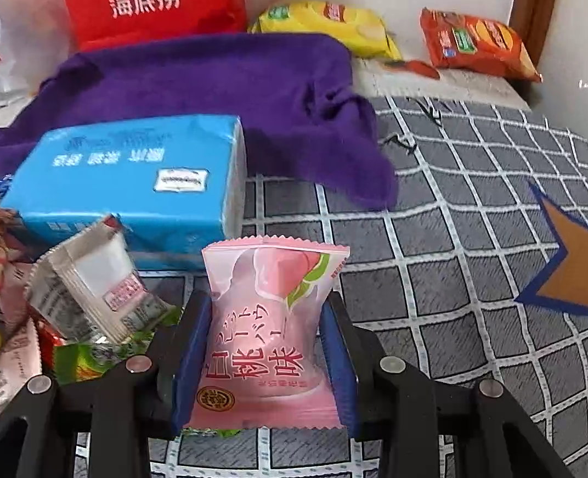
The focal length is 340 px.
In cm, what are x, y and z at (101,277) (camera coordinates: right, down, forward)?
(-9.0, 2.0, 14.0)

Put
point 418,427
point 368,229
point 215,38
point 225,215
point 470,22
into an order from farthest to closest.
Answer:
point 470,22 → point 215,38 → point 368,229 → point 225,215 → point 418,427

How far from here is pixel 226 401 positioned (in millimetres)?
88

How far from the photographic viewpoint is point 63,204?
15.3cm

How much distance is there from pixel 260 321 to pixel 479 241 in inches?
7.14

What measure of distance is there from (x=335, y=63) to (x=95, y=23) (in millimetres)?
311

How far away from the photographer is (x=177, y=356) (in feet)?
0.257

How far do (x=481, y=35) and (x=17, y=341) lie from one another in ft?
1.974

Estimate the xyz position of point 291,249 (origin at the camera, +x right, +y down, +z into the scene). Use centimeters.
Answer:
(-0.1, 0.3, 10.8)

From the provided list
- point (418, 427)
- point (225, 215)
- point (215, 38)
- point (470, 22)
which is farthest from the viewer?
point (470, 22)

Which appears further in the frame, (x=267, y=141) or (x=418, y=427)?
(x=267, y=141)

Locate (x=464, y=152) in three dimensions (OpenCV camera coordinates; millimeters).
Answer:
(153, -73, 266)

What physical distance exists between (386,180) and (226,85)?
0.649ft

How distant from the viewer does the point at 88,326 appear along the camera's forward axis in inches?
5.36

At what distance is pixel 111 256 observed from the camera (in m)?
0.145

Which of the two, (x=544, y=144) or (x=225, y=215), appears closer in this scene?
(x=225, y=215)

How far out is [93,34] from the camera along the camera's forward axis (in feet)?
1.065

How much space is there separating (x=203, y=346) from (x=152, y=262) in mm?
109

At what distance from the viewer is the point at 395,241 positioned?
0.696 ft

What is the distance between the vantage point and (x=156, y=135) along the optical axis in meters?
0.180

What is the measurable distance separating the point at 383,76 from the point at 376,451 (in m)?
0.362

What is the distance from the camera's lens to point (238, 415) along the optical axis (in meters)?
0.087
